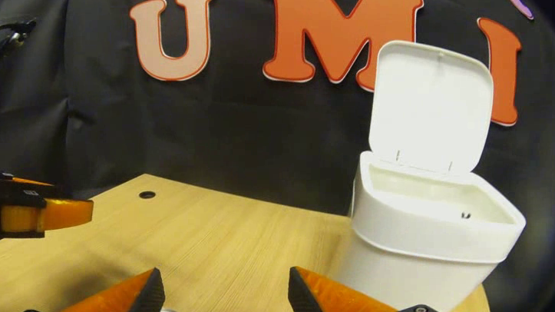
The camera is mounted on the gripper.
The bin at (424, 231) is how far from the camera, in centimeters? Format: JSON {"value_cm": 15.2}
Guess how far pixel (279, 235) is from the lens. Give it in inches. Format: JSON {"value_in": 20.5}
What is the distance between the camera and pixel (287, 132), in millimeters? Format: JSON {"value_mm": 548}
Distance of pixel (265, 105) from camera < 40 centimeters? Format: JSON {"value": false}
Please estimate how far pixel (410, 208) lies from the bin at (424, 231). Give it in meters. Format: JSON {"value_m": 0.024}
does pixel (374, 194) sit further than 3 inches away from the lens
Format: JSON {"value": true}
